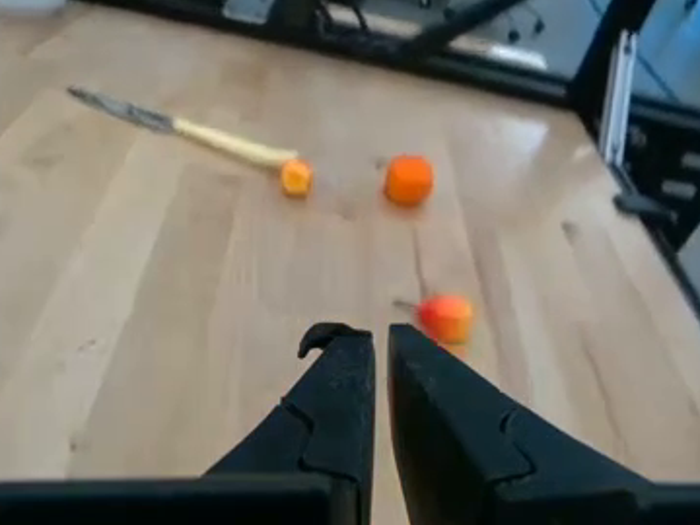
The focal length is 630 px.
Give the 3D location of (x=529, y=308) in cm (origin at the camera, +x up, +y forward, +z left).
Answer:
(-3.3, 46.7, -13.0)

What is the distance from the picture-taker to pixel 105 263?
0.394m

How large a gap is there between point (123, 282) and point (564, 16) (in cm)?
353.6

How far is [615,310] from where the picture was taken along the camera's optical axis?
19.34 inches

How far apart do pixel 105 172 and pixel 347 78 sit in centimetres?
32.0

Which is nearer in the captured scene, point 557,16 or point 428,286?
point 428,286

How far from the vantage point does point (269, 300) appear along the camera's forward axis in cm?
40.7

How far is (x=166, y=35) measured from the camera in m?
0.661

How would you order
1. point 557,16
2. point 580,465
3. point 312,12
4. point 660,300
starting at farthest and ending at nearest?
point 557,16
point 312,12
point 660,300
point 580,465

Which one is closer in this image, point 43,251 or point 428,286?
point 43,251

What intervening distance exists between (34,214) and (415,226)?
283mm

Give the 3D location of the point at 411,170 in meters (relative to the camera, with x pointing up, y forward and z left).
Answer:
(0.076, 0.517, -0.049)

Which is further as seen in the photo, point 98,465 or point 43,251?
point 43,251

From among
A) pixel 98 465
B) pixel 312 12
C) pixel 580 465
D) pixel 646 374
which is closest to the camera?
pixel 580 465

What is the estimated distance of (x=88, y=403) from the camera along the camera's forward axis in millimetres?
319

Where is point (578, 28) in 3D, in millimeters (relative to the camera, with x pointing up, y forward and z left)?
(1231, 3303, -1196)

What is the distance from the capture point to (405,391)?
0.297 ft

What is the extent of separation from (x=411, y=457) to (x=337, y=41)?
69.2cm

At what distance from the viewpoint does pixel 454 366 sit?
0.089 meters

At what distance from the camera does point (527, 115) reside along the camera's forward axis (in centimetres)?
73.5

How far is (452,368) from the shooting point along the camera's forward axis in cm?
8.8

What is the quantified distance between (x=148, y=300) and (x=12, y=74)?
297 mm

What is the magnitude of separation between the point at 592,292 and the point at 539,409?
14.4cm
